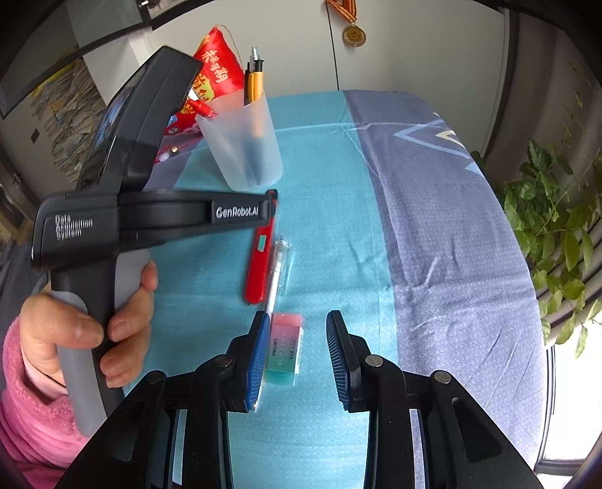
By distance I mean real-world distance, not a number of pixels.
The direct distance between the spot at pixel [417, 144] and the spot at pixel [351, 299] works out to 22.5 cm.
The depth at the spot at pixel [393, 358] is 13.2 cm.
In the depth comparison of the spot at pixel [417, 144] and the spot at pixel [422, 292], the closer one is the spot at pixel [422, 292].
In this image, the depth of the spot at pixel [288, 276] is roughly 17.7 cm.
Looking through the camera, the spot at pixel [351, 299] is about 15.8 cm away.
